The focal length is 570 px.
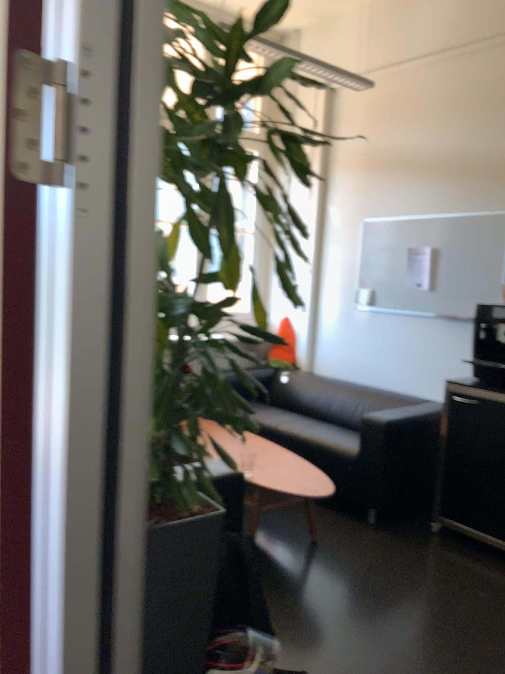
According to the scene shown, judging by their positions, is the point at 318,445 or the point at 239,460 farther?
the point at 318,445

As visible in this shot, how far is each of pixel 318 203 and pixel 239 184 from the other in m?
3.22

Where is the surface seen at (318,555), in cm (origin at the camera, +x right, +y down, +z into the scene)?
(33, 114, 294)

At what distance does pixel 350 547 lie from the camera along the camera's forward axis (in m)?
3.06

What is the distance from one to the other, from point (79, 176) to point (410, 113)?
3.99 m

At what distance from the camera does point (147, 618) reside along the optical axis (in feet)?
5.11

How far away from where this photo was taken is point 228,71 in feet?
4.87

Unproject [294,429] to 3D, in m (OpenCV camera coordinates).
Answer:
(0.27, 0.62, 3.73)

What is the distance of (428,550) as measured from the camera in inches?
122

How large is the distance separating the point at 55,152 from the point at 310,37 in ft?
15.6

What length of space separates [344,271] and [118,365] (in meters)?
4.14

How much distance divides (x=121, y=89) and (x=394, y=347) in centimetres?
385

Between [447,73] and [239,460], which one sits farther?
[447,73]

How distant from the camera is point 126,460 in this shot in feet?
2.11

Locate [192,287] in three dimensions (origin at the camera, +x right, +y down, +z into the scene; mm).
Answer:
(-189, -147, 1748)

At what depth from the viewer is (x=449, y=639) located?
2.31 m

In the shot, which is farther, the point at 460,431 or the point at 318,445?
the point at 318,445

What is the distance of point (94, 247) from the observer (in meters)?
0.60

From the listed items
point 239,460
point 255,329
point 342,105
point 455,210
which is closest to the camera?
point 255,329

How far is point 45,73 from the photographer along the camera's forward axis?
1.77 feet

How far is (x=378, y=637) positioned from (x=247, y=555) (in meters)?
0.71

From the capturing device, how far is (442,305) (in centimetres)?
391

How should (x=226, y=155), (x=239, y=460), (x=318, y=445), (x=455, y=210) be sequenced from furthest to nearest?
(x=455, y=210) → (x=318, y=445) → (x=239, y=460) → (x=226, y=155)
